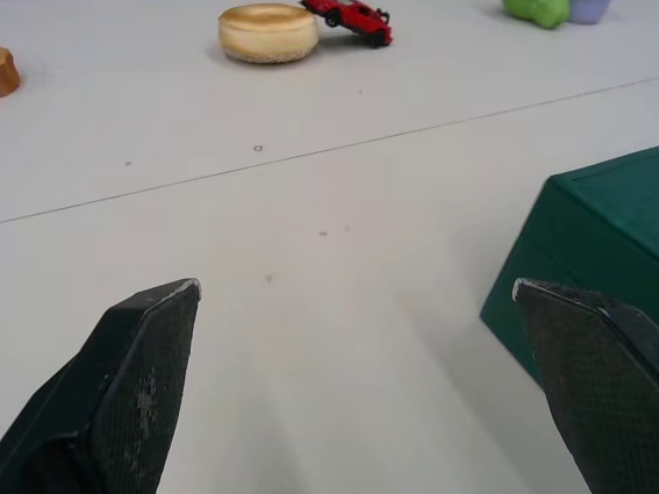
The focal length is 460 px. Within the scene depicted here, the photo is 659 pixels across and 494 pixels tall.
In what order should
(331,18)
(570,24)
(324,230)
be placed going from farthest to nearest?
1. (570,24)
2. (331,18)
3. (324,230)

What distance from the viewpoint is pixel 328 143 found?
0.33m

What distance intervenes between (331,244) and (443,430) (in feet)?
0.38

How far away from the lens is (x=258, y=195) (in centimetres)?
28.4

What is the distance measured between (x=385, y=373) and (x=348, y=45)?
381 mm

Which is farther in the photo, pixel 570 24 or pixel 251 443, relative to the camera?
pixel 570 24

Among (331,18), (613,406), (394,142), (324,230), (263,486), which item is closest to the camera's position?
(613,406)

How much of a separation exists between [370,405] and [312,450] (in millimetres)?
31

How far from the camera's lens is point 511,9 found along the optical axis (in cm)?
56.1

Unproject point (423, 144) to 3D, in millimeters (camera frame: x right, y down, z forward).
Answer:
(70, -76, 343)

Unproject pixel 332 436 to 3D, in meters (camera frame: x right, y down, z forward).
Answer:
(0.001, 0.073, 0.176)

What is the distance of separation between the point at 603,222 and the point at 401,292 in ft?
0.33

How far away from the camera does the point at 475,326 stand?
0.727 ft

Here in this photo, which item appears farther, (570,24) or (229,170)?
(570,24)

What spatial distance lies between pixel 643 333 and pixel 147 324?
3.02 inches

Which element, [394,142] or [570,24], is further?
[570,24]

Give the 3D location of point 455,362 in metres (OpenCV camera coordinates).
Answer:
(0.056, 0.052, 0.206)

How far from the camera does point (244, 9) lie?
427 mm

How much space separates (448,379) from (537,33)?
0.50 m

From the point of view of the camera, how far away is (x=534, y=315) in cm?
9.5

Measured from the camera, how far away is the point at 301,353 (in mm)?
203

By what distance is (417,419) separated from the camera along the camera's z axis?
18.5cm

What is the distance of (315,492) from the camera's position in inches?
6.30
